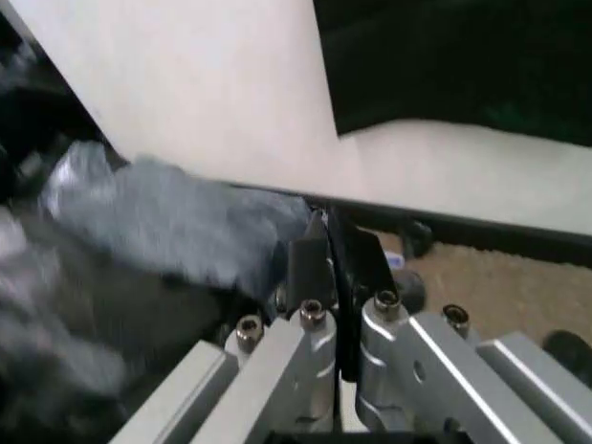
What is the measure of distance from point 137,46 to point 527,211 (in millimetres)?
634

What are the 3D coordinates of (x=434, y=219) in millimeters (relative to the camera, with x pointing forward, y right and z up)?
(508, 227, 3)

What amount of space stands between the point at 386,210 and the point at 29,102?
33.20 inches

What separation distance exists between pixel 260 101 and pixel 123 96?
12.31 inches

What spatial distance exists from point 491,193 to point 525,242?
0.09 meters

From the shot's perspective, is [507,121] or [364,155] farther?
[364,155]

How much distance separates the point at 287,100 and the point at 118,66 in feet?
1.09

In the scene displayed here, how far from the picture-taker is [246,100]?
50.2 cm

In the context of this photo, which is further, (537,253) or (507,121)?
(537,253)

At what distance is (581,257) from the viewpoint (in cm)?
45.2

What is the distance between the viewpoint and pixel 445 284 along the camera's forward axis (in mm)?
500

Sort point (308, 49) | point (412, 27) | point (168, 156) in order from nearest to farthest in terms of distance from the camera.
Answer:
point (412, 27)
point (308, 49)
point (168, 156)

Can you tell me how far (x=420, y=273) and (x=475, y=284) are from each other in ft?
0.27

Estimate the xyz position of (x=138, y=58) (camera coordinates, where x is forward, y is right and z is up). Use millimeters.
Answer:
(525, -271, 210)

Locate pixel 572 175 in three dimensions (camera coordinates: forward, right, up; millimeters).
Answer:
(381, 342, 43)

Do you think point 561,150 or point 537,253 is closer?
point 561,150

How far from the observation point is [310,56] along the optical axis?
40.9 cm

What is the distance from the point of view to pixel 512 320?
1.481 feet

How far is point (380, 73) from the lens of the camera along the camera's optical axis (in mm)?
349

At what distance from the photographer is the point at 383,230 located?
0.56 metres

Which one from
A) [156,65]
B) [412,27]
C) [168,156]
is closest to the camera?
[412,27]

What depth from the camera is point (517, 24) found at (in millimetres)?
271

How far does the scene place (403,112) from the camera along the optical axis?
1.238 ft
